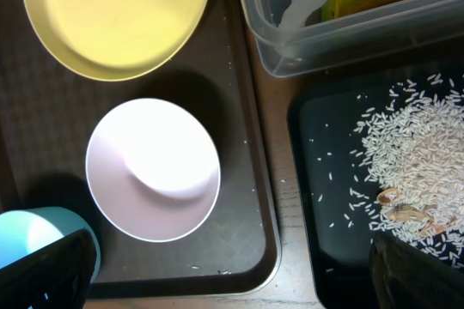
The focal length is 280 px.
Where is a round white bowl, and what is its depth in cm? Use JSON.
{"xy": [154, 162], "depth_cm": 27.4}
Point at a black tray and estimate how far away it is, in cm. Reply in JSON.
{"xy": [29, 98], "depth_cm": 29.6}
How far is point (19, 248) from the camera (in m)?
0.307
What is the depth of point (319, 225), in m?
0.252
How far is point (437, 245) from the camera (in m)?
0.233
